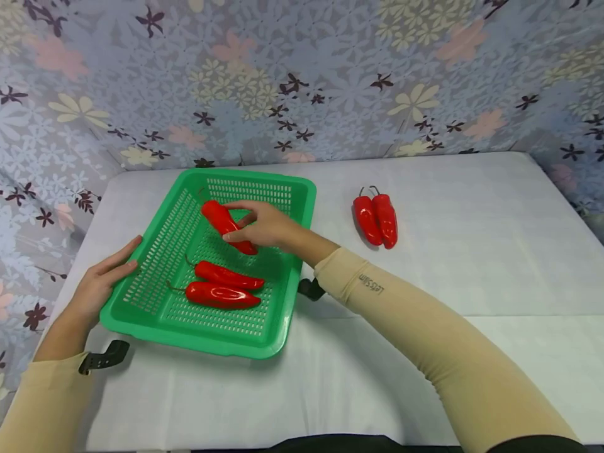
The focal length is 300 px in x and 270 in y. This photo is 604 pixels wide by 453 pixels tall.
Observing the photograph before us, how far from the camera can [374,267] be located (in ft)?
1.18

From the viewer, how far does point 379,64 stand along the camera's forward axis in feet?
1.61

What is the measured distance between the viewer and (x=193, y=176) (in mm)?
578

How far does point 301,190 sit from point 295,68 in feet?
0.71

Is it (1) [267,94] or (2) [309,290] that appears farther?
(1) [267,94]

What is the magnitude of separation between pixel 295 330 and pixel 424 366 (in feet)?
0.76

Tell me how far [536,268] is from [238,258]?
53.3 centimetres

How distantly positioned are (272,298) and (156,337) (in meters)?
0.20

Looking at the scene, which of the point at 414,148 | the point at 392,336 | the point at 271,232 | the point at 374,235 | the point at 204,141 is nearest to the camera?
the point at 392,336

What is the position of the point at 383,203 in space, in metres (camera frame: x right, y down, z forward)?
(0.164, -0.051, 0.630)

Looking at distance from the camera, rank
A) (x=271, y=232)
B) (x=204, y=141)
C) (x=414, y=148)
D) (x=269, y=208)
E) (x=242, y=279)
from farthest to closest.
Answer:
(x=414, y=148), (x=204, y=141), (x=242, y=279), (x=269, y=208), (x=271, y=232)

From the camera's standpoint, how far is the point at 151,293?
1.602 ft

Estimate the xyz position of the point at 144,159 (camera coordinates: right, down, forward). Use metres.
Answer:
(-0.372, -0.177, 0.693)

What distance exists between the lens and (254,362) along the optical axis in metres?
0.47

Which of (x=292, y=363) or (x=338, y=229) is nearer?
(x=292, y=363)

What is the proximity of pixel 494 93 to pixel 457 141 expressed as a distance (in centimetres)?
12.9

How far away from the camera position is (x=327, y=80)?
0.51 m

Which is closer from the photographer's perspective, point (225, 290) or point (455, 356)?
point (455, 356)

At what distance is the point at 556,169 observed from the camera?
0.71m

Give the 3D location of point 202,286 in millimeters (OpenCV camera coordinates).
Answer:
(-166, 111, 498)

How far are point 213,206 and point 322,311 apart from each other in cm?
27.1

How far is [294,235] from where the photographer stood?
0.40 m

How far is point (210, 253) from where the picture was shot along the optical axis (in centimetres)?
58.4
